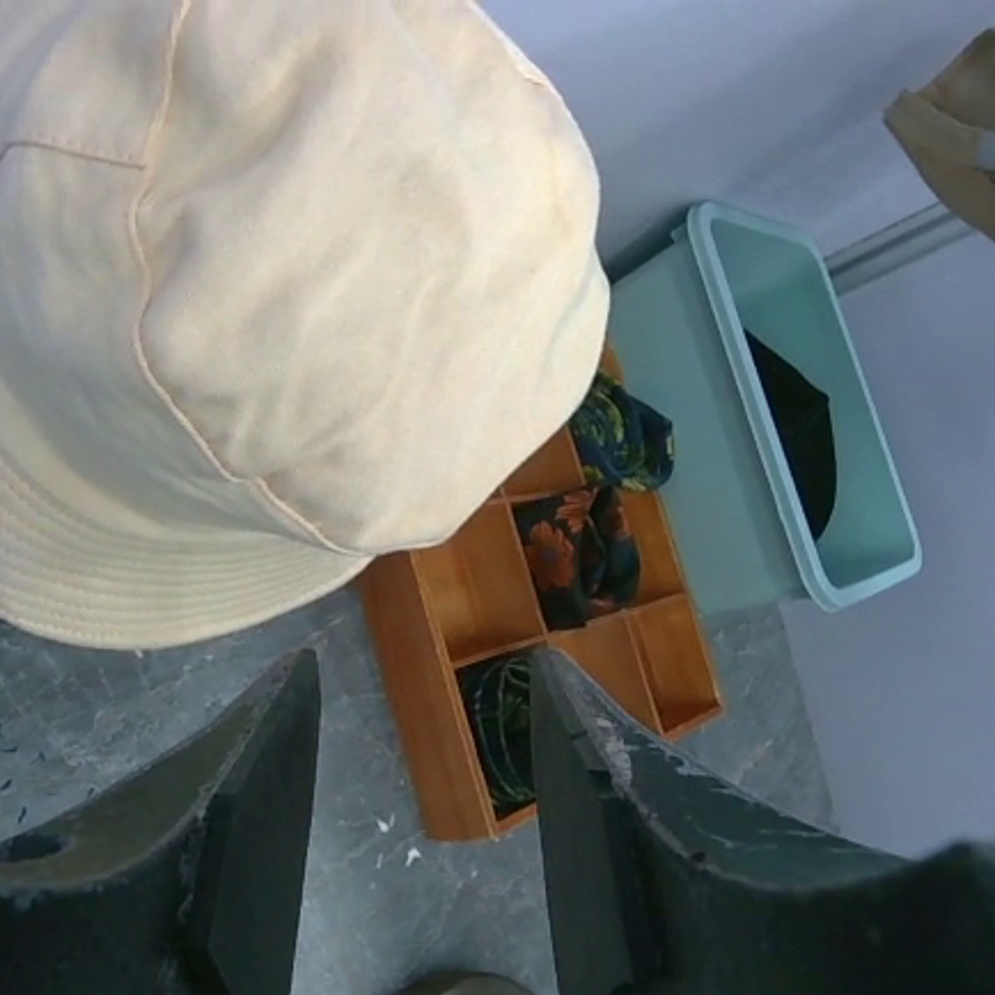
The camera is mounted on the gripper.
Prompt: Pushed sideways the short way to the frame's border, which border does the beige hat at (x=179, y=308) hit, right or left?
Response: left

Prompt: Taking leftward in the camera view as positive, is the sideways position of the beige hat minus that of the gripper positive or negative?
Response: positive

